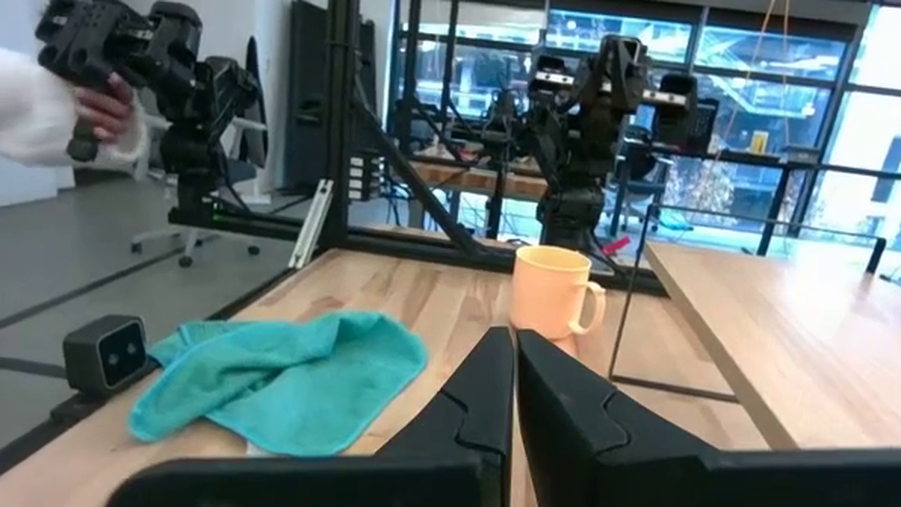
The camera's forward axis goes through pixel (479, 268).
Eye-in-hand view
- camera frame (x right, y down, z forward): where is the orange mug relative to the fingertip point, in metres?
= (0.069, -0.008, 0.426)
